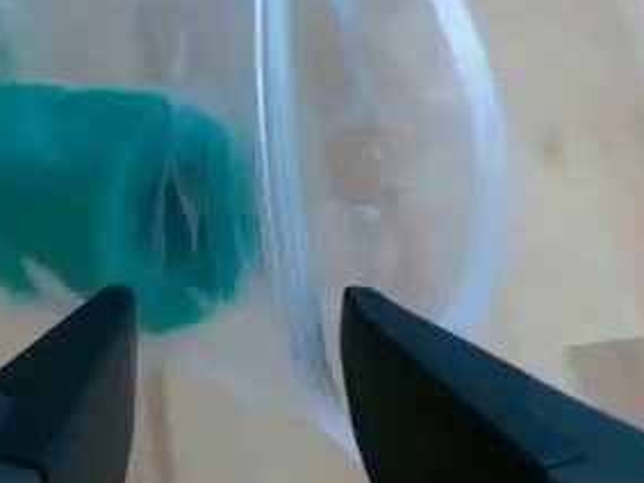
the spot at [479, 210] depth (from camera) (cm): 33.2
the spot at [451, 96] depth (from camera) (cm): 34.7
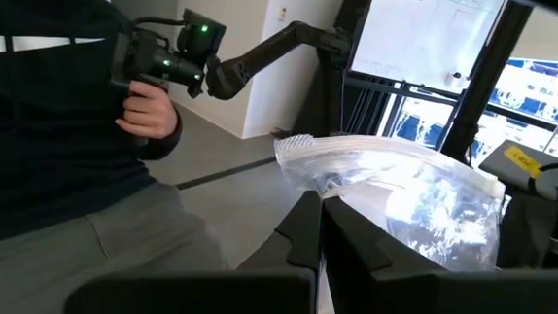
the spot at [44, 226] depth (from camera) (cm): 50.2
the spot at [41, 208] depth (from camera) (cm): 49.7
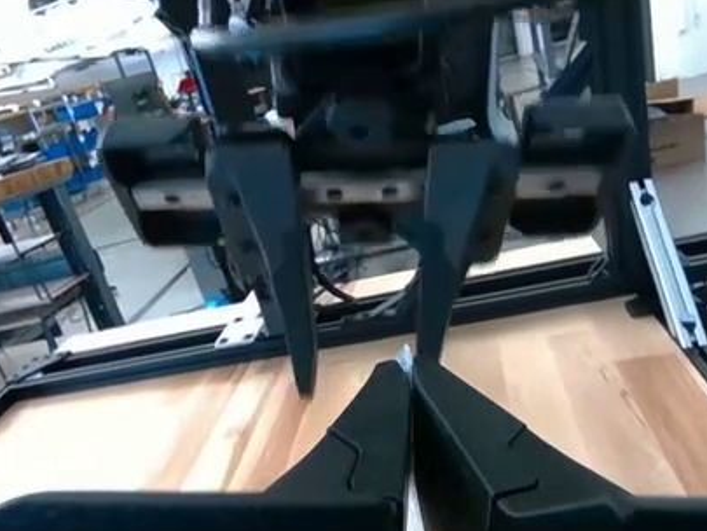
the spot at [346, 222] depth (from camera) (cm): 21.0
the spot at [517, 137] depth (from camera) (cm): 18.9
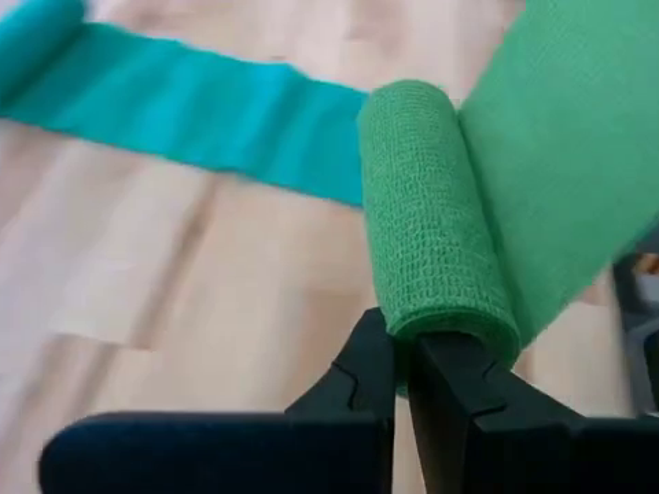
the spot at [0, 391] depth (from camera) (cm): 18.7
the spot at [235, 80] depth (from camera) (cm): 30.5
